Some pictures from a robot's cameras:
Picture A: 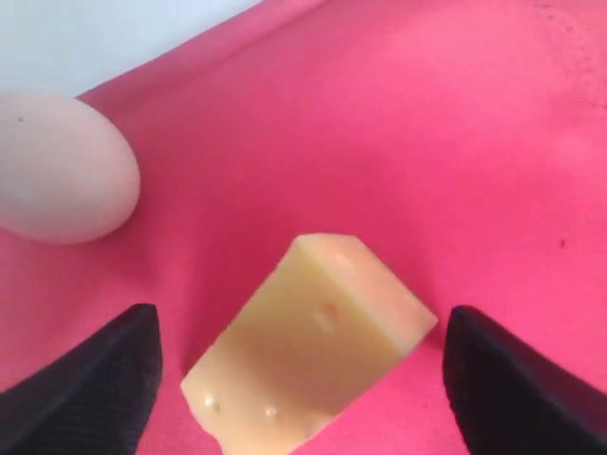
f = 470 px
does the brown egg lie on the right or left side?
Left.

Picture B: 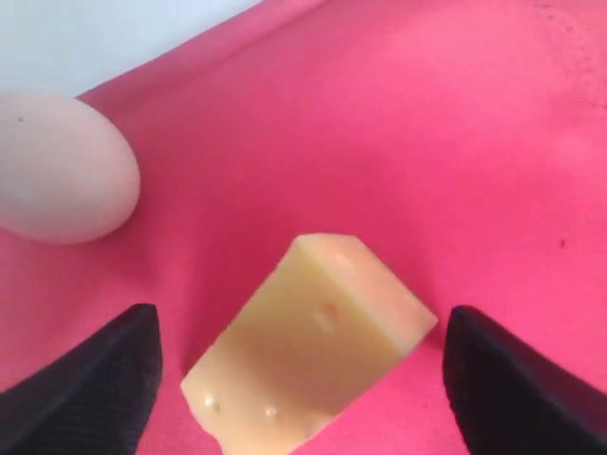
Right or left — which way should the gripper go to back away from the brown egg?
Right.

